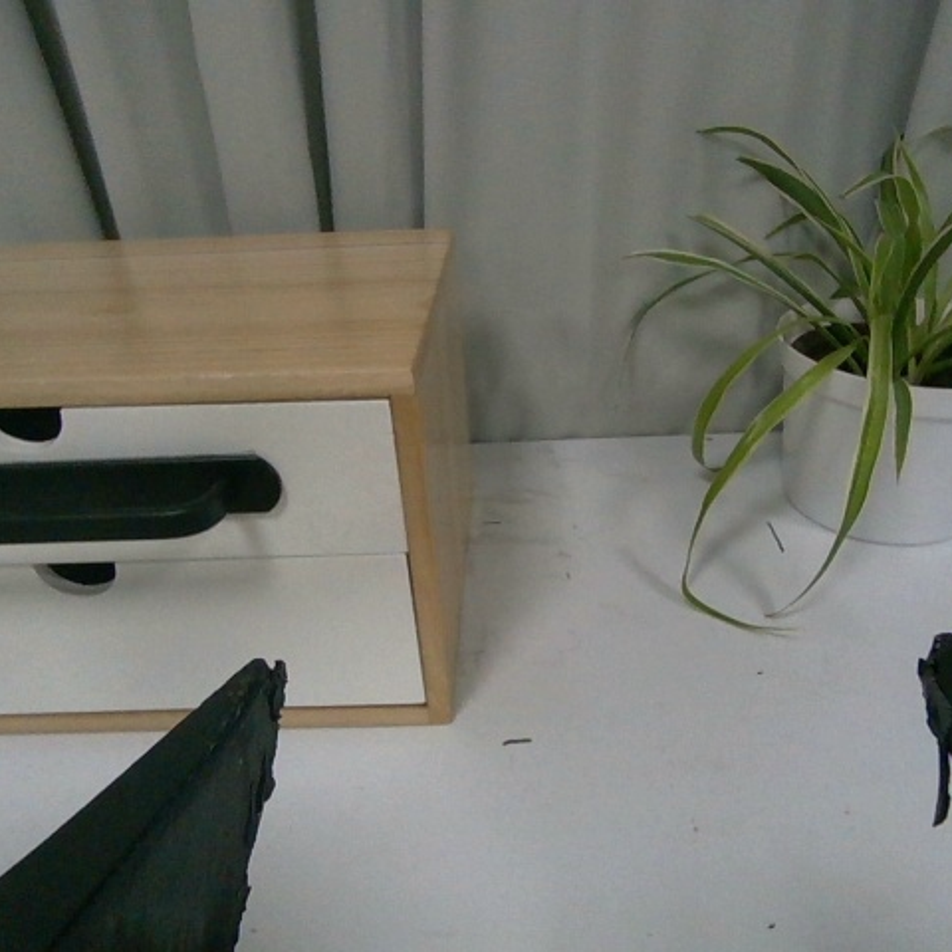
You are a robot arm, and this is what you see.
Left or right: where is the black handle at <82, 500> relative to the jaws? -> Left
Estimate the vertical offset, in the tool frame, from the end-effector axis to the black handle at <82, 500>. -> Down 10.4 cm
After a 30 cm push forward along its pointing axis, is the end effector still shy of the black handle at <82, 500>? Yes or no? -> No
